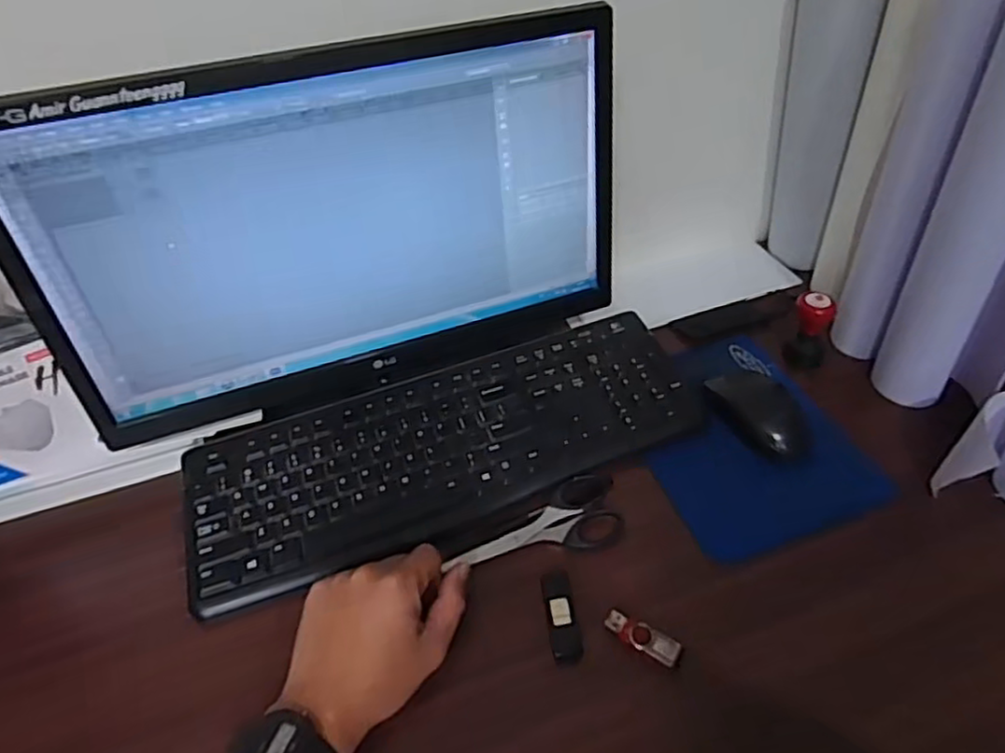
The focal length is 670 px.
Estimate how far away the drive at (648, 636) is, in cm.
46.3
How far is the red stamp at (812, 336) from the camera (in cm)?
66.3
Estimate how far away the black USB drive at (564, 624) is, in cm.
48.0
